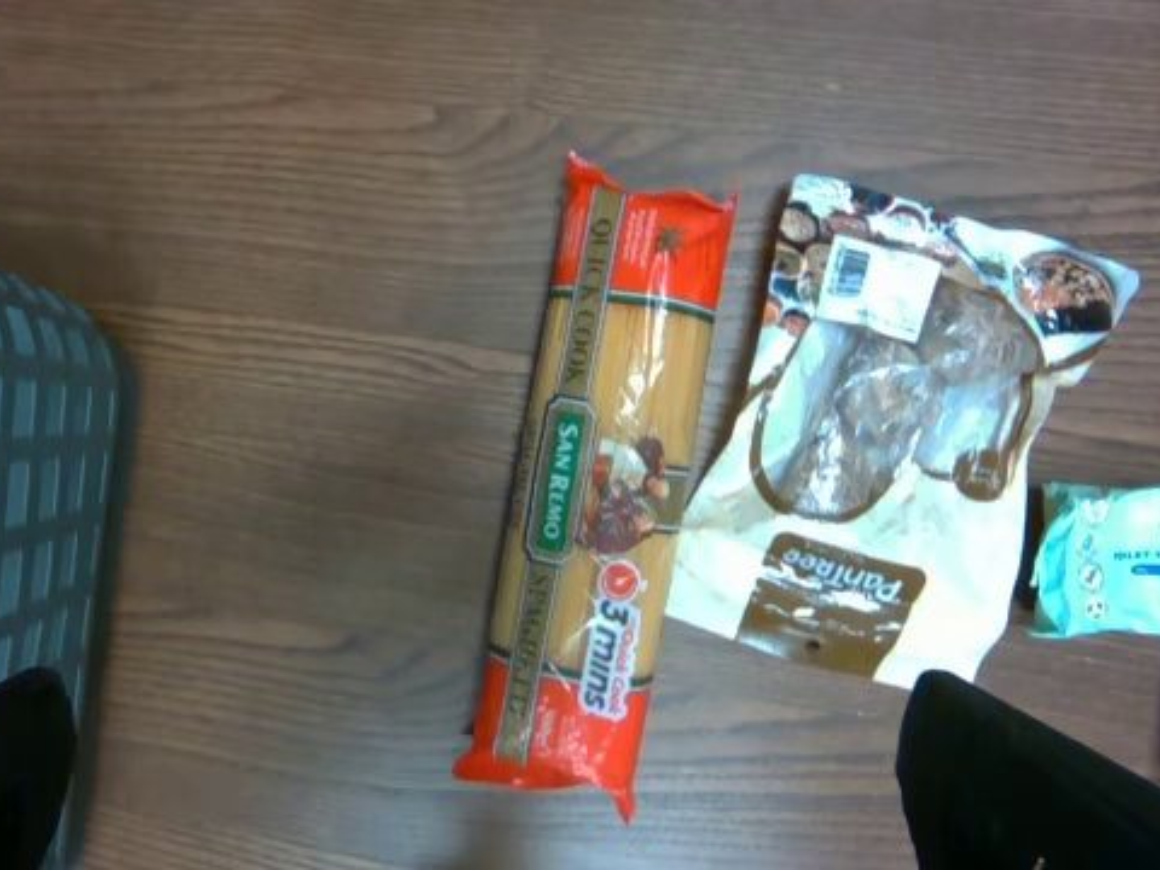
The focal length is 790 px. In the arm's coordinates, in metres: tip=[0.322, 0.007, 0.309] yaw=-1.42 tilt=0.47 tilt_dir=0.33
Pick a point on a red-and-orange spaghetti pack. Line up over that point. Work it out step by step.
Red-and-orange spaghetti pack: pixel (602, 474)
Spot straight below the gripper: (526, 508)
Gap right in the picture ≈ 0.036 m
Gap up in the picture ≈ 0.017 m
Picture right, in the arm's axes = (cos(yaw), sin(yaw)) = (cos(-1.42), sin(-1.42)) = (0.150, -0.989)
Picture up, in the arm's axes = (-sin(yaw), cos(yaw)) = (0.989, 0.150)
Move = gap right × picture right + gap up × picture up = 0.036 × (0.150, -0.989) + 0.017 × (0.989, 0.150) = (0.022, -0.033) m
Target = tip + move = (0.322, 0.007) + (0.022, -0.033) = (0.344, -0.026) m
Length of the move = √(0.022² + (-0.033)²) = 0.040 m
Lined up before moving (within 0.02 m)? 0.040 ≥ 0.02, so no
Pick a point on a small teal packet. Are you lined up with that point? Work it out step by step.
Small teal packet: pixel (1139, 559)
Spot straight below the gripper: (526, 508)
Gap right in the picture ≈ 0.280 m
Gap up in the picture ≈ -0.019 m
Picture right, in the arm's axes = (cos(yaw), sin(yaw)) = (cos(-1.42), sin(-1.42)) = (0.150, -0.989)
Picture up, in the arm's axes = (-sin(yaw), cos(yaw)) = (0.989, 0.150)
Move = gap right × picture right + gap up × picture up = 0.280 × (0.150, -0.989) + (-0.019) × (0.989, 0.150) = (0.023, -0.280) m
Target = tip + move = (0.322, 0.007) + (0.023, -0.280) = (0.345, -0.273) m
Length of the move = √(0.023² + (-0.280)²) = 0.281 m
Lined up (within 0.02 m)? 0.281 ≥ 0.02, so no
